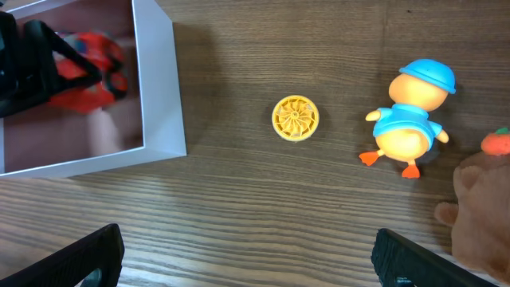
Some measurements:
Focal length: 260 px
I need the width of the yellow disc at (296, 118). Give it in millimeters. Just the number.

52

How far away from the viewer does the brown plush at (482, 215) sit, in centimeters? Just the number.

22.0

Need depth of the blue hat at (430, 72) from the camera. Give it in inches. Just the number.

9.5

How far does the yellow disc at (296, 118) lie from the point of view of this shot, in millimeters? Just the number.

285

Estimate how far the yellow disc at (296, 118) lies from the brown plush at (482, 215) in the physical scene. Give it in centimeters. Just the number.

18.6

